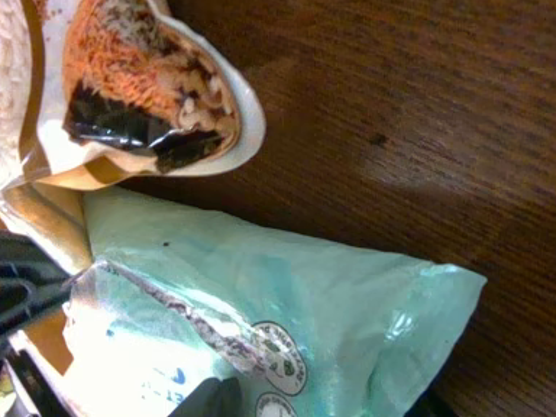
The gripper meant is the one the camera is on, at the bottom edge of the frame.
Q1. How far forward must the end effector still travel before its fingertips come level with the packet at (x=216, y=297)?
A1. 0.2 in

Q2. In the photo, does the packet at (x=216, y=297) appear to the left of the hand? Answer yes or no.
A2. Yes

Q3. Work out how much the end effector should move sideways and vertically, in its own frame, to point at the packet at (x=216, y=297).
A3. 0.7 in left, 0.9 in up

